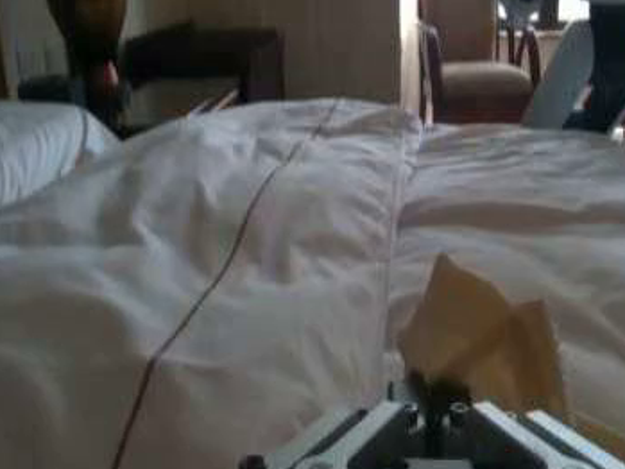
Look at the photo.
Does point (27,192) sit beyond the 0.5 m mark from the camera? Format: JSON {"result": true}
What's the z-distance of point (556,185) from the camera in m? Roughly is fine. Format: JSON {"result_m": 1.0}
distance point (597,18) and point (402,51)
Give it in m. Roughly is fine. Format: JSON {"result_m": 1.7}
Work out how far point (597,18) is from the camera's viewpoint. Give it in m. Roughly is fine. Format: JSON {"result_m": 1.5}
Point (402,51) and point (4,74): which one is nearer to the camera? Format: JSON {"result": "point (4,74)"}
